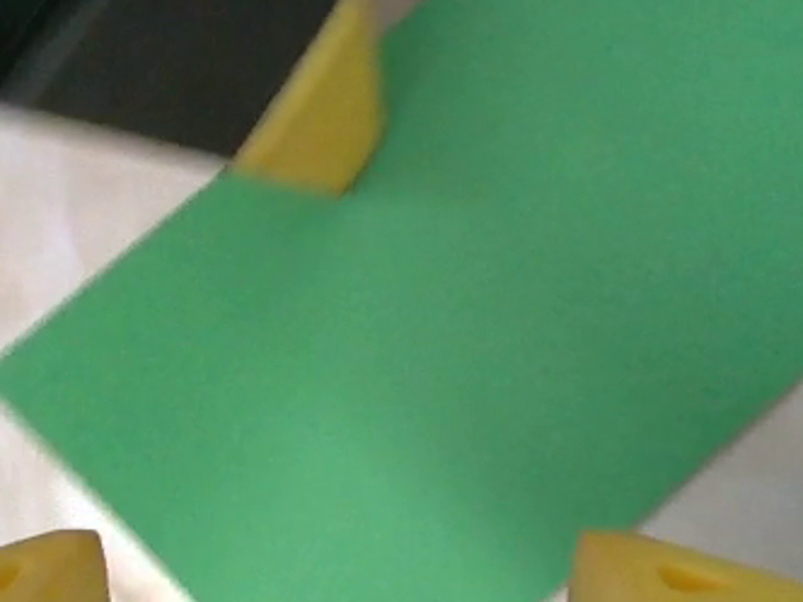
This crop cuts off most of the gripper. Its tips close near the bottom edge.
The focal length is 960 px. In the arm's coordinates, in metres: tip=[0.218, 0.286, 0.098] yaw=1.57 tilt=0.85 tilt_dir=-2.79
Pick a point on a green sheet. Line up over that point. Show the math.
Green sheet: at (765, 59)
Spot straight below the gripper: (517, 563)
Gap right in the picture ~ 0.054 m
Gap up in the picture ~ 0.090 m
Picture right, in the arm's axes = (cos(yaw), sin(yaw)) = (cos(1.57), sin(1.57)) = (0.001, 1.000)
Picture up, in the arm's axes = (-sin(yaw), cos(yaw)) = (-1.000, 0.001)
Move = gap right * picture right + gap up * picture up = 0.054 * (0.001, 1.000) + 0.090 * (-1.000, 0.001) = (-0.090, 0.054) m
Goal = tip + move = (0.218, 0.286) + (-0.090, 0.054) = (0.128, 0.340) m
Distance to move = sqrt((-0.090)**2 + 0.054**2) = 0.105 m
Lined up before the move (within 0.02 m)? 0.105 >= 0.02, so no
